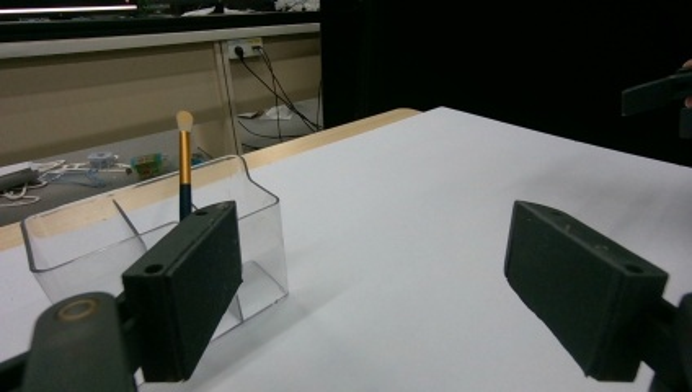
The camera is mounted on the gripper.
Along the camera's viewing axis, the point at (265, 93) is 70.3 in out.
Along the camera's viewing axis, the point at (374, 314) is 10.8 in out.
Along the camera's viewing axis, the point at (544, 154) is 20.6 in out.
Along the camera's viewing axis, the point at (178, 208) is 9.6 in out.
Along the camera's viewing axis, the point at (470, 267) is 12.6 in out.
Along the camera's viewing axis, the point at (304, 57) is 72.3 in out.
